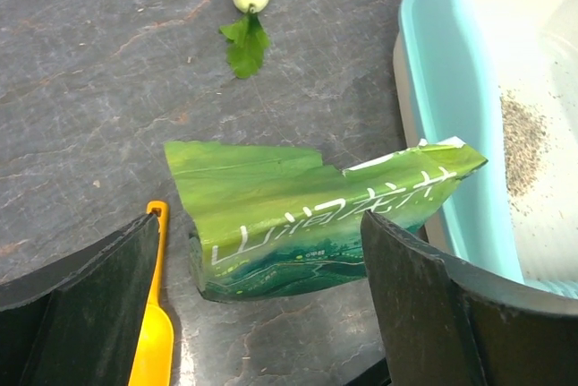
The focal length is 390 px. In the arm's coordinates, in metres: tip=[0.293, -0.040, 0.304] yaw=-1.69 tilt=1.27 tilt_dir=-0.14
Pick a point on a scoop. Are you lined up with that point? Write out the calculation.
Scoop: pixel (151, 365)
Going straight down, the gripper lands at: (249, 272)
Error right in the picture ≈ -0.085 m
Error up in the picture ≈ -0.071 m
Picture right, in the arm's axes = (cos(yaw), sin(yaw)) = (cos(-1.69), sin(-1.69)) = (-0.119, -0.993)
Picture up, in the arm's axes = (-sin(yaw), cos(yaw)) = (0.993, -0.119)
Move = error right * picture right + error up * picture up = -0.085 * (-0.119, -0.993) + (-0.071) * (0.993, -0.119) = (-0.060, 0.093) m
Goal = tip + move = (0.293, -0.040) + (-0.060, 0.093) = (0.233, 0.053) m
Length of the move = sqrt((-0.060)^2 + 0.093^2) = 0.111 m
Lined up (within 0.02 m)? 0.111 >= 0.02, so no
